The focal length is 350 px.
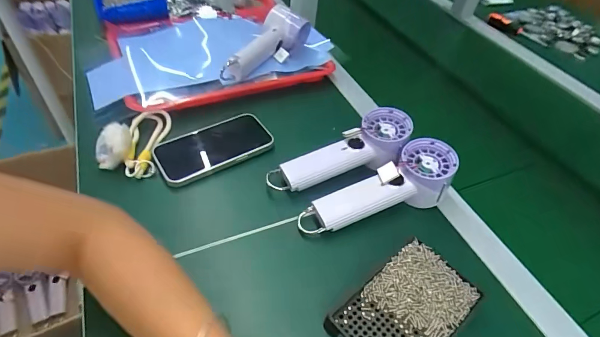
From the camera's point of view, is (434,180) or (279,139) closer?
(434,180)

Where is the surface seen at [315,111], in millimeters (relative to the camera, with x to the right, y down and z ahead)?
(22, -84, 515)

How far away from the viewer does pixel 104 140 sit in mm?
405

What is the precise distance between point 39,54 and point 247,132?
790 millimetres

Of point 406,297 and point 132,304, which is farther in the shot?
point 406,297

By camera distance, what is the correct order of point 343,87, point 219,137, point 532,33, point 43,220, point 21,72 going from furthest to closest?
point 21,72 > point 532,33 > point 343,87 > point 219,137 > point 43,220

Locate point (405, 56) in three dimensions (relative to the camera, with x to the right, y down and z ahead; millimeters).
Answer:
(285, -303, 954)

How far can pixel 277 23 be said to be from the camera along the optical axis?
20.53 inches

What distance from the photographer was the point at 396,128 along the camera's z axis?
1.475 feet

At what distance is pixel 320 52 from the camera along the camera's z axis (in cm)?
57.7

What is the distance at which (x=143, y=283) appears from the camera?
26.4cm

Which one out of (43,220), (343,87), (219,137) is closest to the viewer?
(43,220)

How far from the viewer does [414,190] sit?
400 mm

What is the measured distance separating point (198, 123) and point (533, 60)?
1.829 ft

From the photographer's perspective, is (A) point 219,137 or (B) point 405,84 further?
(B) point 405,84

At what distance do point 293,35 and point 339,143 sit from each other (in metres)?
0.213

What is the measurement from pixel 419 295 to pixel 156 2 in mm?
581

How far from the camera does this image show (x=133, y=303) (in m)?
0.261

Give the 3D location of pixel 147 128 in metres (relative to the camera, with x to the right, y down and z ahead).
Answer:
(-0.211, -0.056, 0.486)

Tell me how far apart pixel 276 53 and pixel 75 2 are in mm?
414

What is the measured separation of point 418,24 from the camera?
2.690 ft

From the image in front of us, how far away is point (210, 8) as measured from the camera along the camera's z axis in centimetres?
58.3

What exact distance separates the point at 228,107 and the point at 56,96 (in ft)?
2.557
